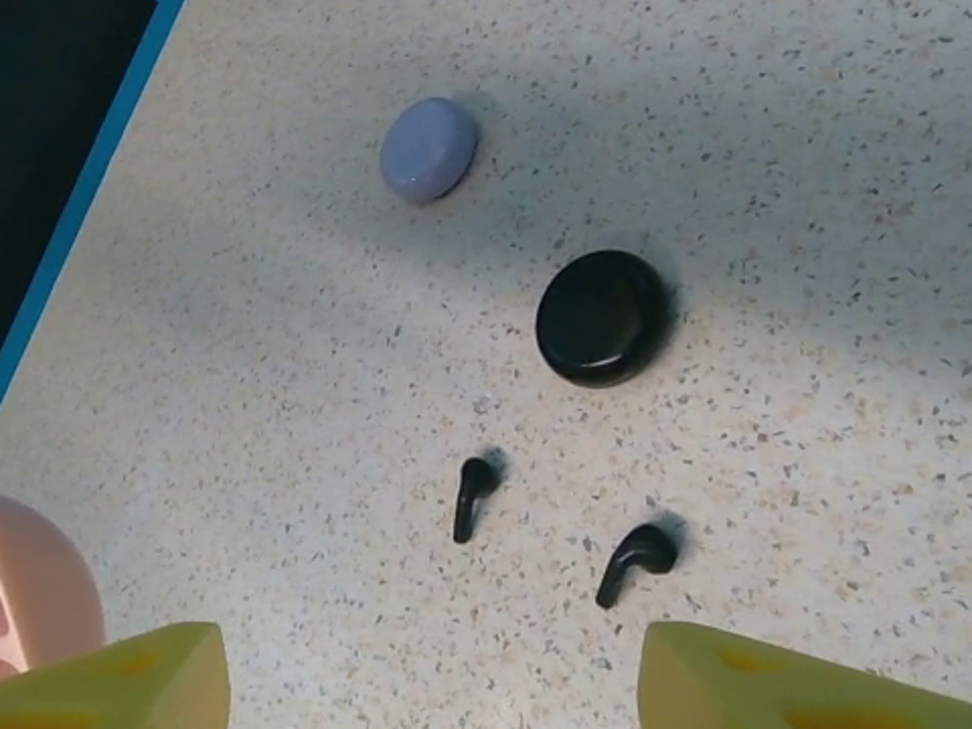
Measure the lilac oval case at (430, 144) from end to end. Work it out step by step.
Real span ≈ 4.8 cm
Edge pixels: (404, 198), (452, 102)
Span in pixels = √((452 - 404)² + (198 - 102)²) = 107 px
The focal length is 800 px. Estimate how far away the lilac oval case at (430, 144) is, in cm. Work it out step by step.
Distance = focal length × real span / span in pixels = 800 × 4.8 / 107 = 35.9 cm
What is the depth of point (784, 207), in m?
0.259
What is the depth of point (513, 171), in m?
0.344
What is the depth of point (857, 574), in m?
0.215
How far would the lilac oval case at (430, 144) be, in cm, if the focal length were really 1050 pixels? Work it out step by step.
Distance = focal length × real span / span in pixels = 1050 × 4.8 / 107 = 47.1 cm
